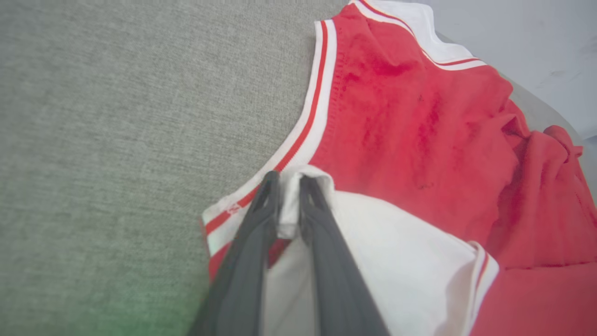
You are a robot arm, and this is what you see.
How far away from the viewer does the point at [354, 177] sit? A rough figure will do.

12cm

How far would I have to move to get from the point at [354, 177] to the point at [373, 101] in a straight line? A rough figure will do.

6cm

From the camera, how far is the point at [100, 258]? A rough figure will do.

8cm

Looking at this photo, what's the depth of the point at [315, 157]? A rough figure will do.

12cm

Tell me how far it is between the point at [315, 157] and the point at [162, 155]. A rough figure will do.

7cm

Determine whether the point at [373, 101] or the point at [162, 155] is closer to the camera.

The point at [162, 155]

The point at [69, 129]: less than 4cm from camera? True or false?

False

